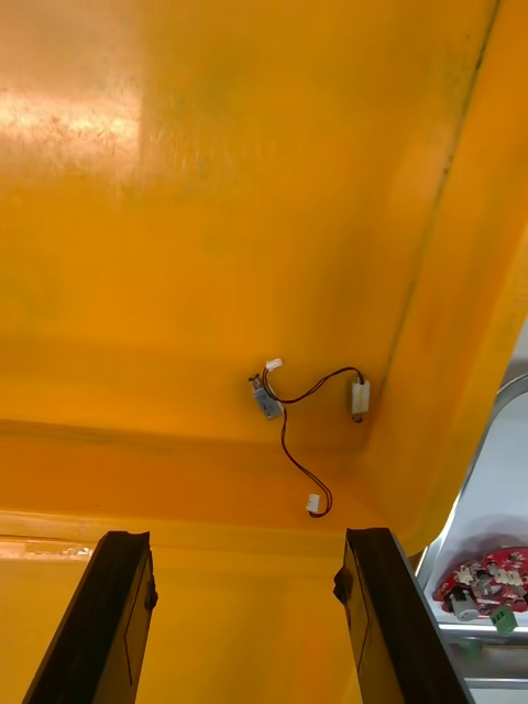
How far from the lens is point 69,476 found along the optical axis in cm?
21.7

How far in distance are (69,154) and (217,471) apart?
0.585 feet

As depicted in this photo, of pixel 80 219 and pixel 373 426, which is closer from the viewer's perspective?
pixel 80 219

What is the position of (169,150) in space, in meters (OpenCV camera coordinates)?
(-0.040, -0.092, 0.206)

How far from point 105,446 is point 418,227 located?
0.690 ft

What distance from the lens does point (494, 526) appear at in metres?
0.308

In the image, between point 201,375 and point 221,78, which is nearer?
point 221,78

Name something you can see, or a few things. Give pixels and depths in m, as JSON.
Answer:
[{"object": "round red circuit board", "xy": [491, 582], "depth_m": 0.315}]

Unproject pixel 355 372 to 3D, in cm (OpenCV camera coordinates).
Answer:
(6.0, 1.8, 25.6)

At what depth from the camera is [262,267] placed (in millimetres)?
229

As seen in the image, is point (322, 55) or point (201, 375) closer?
point (322, 55)

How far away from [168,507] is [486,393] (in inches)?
6.18

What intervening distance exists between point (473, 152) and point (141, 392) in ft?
0.693

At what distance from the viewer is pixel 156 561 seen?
0.207m

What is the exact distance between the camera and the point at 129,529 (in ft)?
0.658

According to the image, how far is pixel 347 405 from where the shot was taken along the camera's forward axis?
263mm

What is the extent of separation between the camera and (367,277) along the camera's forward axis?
0.237m

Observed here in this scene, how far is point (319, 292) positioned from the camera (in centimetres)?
23.7
